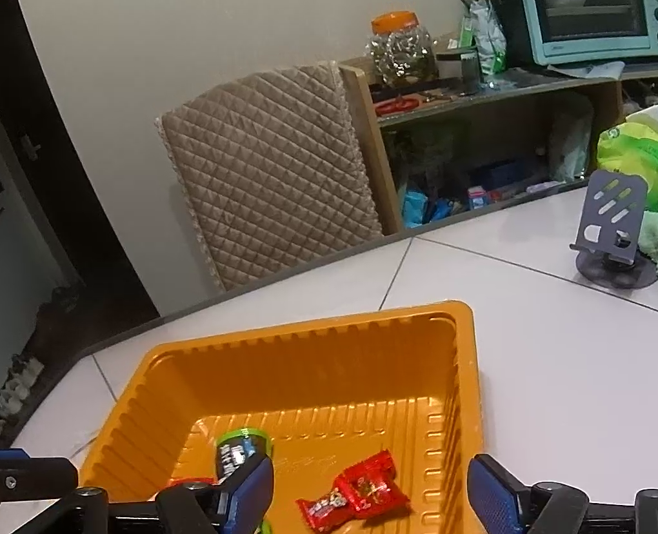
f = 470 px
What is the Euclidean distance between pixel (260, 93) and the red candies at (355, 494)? 96 cm
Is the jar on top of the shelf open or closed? The jar is closed with its lid on.
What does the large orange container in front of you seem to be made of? Molded plastic
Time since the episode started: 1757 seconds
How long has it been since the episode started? 1757 seconds
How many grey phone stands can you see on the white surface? There is one grey phone stand.
